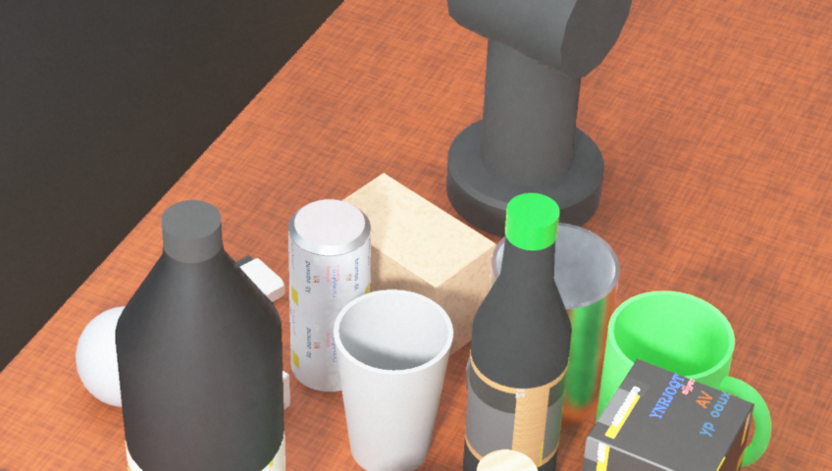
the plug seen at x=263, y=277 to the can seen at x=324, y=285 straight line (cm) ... 14
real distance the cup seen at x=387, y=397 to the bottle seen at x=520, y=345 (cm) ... 10
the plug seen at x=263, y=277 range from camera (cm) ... 136
